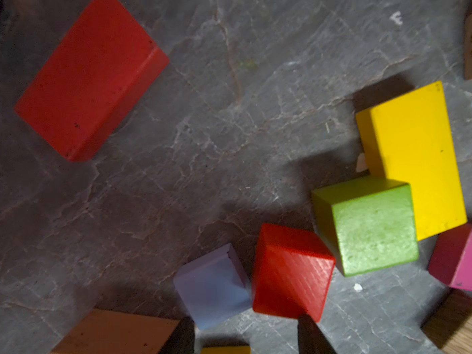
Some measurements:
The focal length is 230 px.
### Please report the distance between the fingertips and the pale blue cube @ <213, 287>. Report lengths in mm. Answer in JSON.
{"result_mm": 23}

